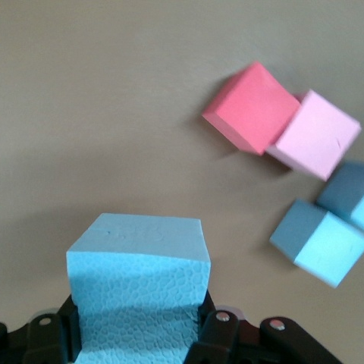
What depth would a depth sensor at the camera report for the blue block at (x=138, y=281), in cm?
The picture puts the blue block at (x=138, y=281) at a depth of 12.2 cm.
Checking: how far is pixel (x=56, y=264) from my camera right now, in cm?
Seen from the camera, pixel (x=56, y=264) lies at a depth of 32.9 cm.
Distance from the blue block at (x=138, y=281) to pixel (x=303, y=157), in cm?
The blue block at (x=138, y=281) lies at a distance from pixel (x=303, y=157) of about 22.3 cm.
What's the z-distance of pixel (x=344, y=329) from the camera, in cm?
The range from the camera to pixel (x=344, y=329) is 40.8 cm.
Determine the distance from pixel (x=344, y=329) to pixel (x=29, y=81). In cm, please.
The Euclidean distance from pixel (x=344, y=329) to pixel (x=29, y=81) measures 49.6 cm.
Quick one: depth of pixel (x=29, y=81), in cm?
Seen from the camera, pixel (x=29, y=81) lies at a depth of 29.0 cm.
